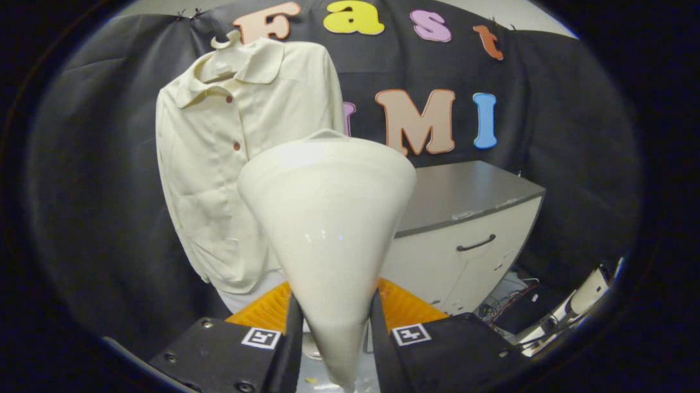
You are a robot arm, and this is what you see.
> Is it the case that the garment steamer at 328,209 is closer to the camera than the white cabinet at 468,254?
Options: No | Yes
Yes
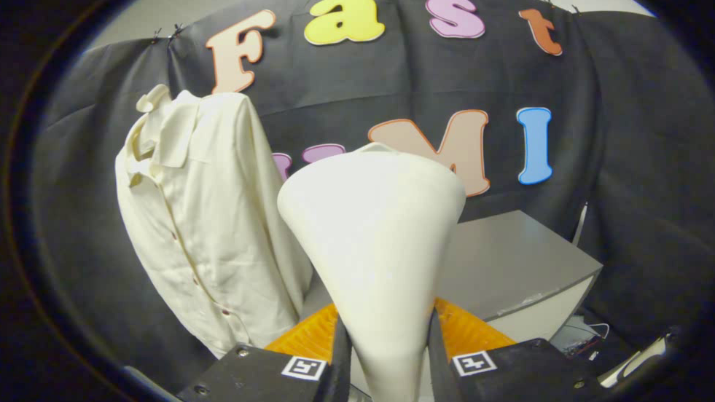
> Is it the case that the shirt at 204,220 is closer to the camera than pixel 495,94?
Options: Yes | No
Yes
